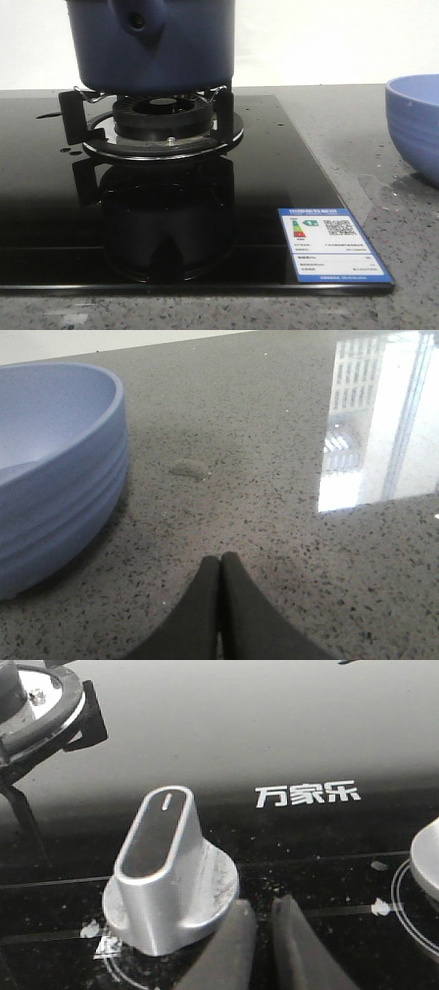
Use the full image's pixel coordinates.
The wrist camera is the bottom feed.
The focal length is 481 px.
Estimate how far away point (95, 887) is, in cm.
18.8
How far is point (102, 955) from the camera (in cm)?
16.1
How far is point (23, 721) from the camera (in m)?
0.29
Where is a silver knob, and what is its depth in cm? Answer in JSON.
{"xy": [168, 865], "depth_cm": 13.7}
